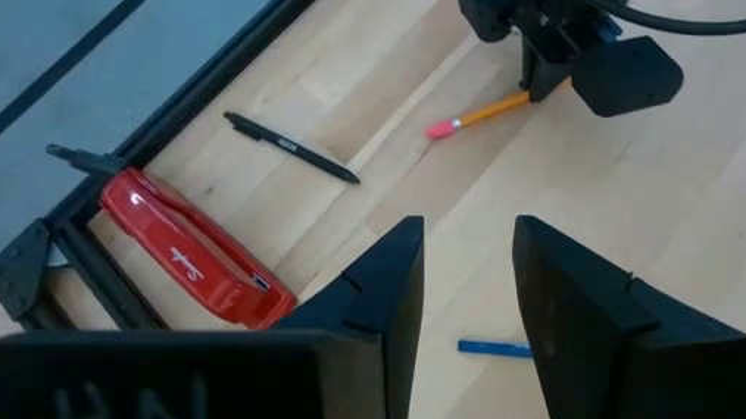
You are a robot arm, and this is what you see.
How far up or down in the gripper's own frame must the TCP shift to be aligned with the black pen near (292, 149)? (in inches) 2.9 down
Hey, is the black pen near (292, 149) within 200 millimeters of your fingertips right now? No.
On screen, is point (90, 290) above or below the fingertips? Below.
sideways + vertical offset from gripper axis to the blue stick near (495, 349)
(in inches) 1.5 right; 7.3 down
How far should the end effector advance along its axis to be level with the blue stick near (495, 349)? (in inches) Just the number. 7.0
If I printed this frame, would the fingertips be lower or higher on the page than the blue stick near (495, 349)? Higher.
